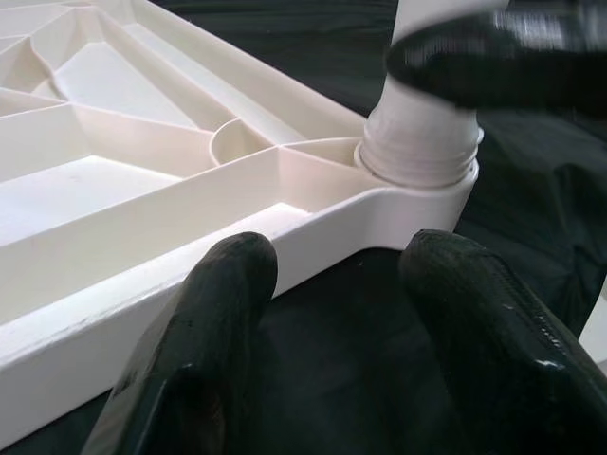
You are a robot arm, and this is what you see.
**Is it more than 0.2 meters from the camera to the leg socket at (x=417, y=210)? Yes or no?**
no

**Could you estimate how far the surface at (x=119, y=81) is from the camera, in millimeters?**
258

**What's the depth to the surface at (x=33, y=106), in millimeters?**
193

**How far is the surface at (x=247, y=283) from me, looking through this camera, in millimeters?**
77

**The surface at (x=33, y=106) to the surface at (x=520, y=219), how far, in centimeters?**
24.1

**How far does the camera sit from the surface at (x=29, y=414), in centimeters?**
9.1

